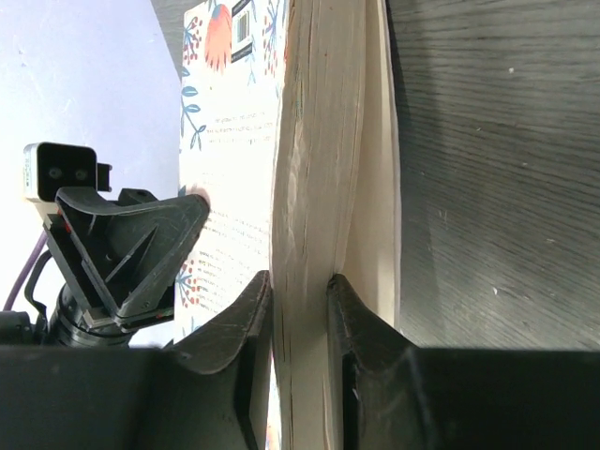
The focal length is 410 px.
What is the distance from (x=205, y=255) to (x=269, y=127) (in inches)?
3.33

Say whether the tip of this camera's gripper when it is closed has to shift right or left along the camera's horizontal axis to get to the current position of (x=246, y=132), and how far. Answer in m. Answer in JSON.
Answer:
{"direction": "left", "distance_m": 0.023}

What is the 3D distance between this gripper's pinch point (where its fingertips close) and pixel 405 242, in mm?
66

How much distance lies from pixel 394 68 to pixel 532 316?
0.100m

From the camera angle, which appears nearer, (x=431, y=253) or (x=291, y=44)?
(x=291, y=44)

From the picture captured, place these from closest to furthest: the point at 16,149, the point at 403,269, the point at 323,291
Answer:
the point at 323,291, the point at 403,269, the point at 16,149

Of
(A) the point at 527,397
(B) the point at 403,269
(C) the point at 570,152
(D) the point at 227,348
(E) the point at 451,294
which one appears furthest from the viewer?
(B) the point at 403,269

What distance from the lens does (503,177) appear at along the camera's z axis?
0.401 feet

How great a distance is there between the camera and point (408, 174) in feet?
0.547

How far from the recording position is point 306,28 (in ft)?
0.380

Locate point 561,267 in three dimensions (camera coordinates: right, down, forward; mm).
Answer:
(77, 12, 116)

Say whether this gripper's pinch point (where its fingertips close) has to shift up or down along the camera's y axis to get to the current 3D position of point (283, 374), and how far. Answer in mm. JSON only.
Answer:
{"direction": "down", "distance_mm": 27}

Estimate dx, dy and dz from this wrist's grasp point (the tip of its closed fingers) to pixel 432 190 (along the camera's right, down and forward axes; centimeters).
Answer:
(5.1, -3.3, 0.7)

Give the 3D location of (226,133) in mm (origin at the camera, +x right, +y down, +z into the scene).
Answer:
(-33, -41, 185)

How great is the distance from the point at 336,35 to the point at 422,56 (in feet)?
0.104

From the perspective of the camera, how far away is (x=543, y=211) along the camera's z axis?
0.114 meters

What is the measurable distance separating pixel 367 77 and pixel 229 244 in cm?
9.6

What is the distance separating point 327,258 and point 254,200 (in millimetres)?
49

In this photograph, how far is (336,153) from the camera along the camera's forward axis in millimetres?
127

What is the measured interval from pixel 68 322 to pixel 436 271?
0.235 metres

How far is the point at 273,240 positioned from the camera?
122 mm

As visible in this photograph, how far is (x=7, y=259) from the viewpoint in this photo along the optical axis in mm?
612

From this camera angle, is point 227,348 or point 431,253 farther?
point 431,253

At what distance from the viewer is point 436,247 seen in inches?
6.70

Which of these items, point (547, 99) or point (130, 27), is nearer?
point (547, 99)

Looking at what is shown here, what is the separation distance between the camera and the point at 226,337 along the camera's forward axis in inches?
3.32

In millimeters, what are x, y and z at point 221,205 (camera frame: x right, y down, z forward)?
(-37, -9, 193)
